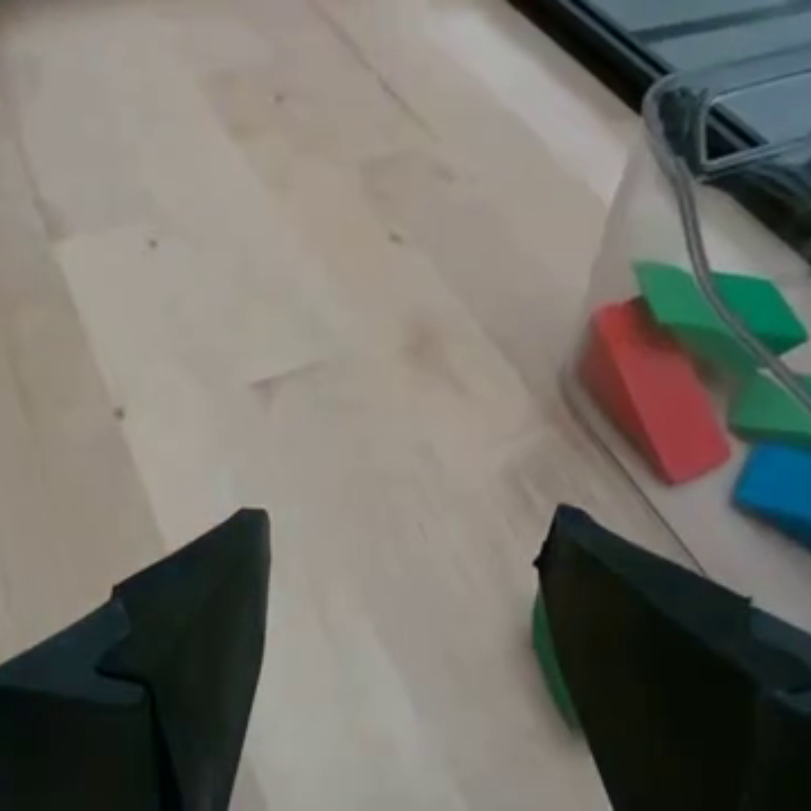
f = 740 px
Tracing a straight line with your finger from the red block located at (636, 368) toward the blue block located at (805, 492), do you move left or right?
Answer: Right
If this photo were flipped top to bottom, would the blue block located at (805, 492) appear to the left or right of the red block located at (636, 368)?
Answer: Right
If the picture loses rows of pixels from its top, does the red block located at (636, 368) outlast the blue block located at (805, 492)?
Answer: No
